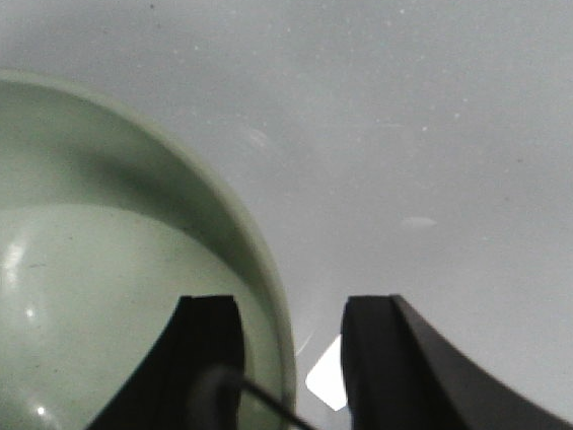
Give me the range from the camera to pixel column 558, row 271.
Approximately 15.7 cm.

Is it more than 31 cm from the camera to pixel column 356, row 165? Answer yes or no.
no

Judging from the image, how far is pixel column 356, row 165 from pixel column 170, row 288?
Roughly 7.4 cm.

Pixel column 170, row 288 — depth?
Roughly 16.9 cm.

